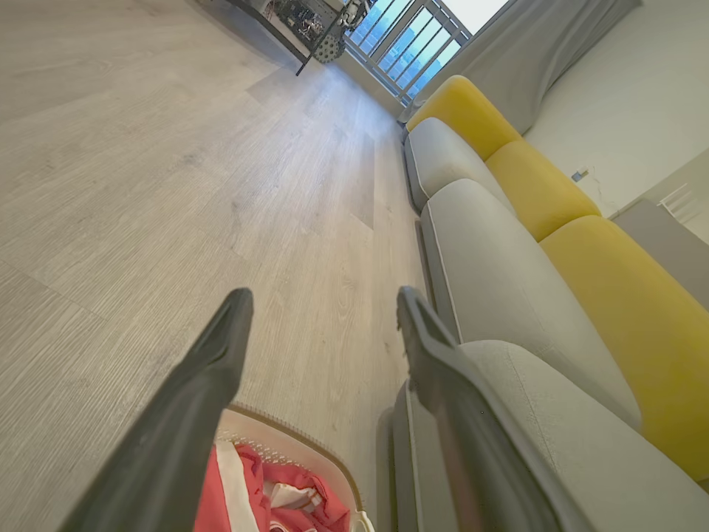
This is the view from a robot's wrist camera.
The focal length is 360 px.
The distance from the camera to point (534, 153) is 2.511 metres.
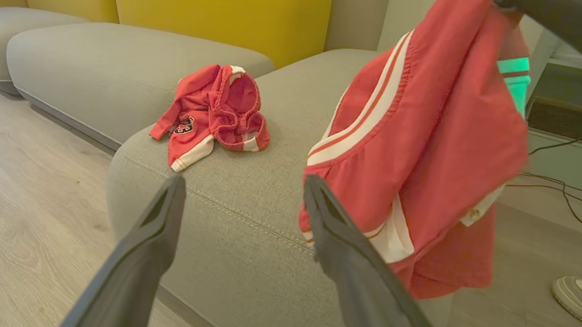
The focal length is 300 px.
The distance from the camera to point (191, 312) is 0.606 metres.
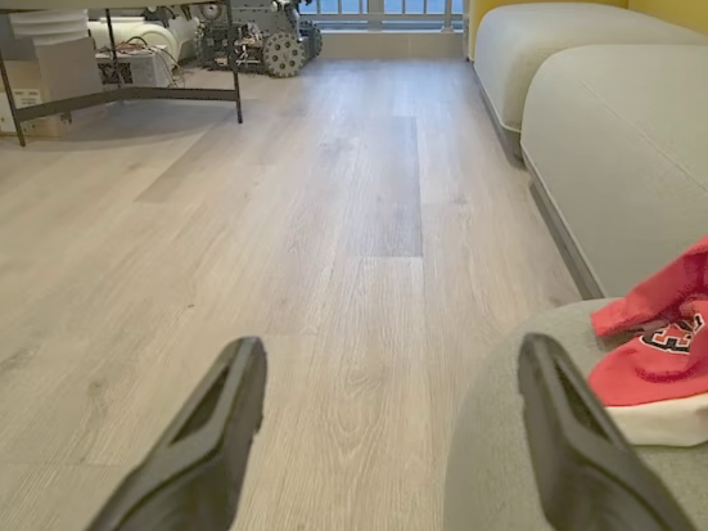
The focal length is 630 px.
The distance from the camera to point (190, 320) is 1.139 metres.
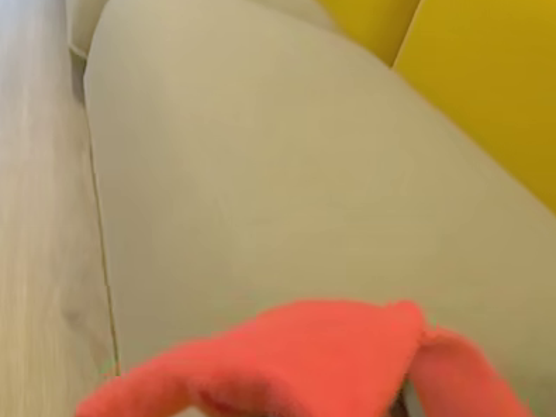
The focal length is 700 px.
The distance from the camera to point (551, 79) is 1.072 metres.
